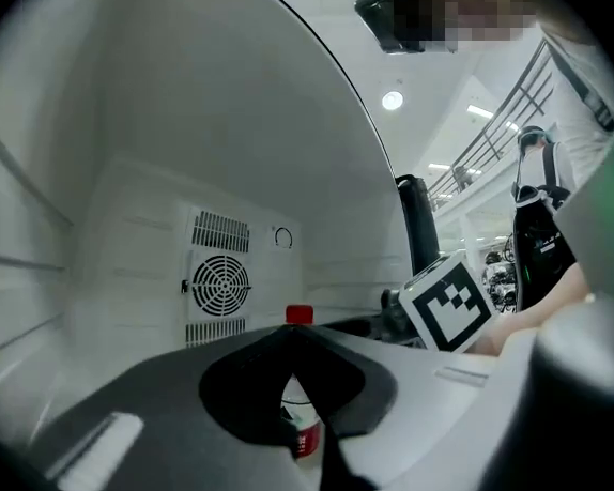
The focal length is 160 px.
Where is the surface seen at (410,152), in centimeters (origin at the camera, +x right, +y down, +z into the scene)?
(415.5, -365.1, 533.8)

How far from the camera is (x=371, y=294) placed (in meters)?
0.261

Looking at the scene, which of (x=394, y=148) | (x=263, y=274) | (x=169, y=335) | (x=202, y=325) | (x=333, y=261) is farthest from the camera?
(x=394, y=148)

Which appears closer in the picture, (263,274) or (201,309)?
(201,309)

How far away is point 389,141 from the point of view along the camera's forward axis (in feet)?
16.495

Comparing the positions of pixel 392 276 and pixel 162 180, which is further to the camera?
pixel 392 276

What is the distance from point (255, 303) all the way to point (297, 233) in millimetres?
177

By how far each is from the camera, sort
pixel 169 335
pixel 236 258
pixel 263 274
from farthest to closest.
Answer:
pixel 263 274
pixel 236 258
pixel 169 335

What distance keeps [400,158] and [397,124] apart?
1736 millimetres

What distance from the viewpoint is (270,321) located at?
0.841ft

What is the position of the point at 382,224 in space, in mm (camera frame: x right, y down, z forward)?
(131, -37, 267)

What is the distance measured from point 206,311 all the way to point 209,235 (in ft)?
0.340

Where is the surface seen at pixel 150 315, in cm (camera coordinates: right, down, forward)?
(-17.3, 8.0, 12.3)

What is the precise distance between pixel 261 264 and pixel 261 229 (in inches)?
2.50

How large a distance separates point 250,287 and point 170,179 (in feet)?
0.643

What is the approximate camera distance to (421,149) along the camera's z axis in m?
5.055

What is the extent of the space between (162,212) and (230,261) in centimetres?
11.4

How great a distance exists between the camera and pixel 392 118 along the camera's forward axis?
4096 mm

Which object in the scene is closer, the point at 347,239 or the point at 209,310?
the point at 209,310

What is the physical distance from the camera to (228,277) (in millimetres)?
206

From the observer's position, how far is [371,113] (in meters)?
4.078

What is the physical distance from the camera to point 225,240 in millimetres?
219

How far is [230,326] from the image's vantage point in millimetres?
200
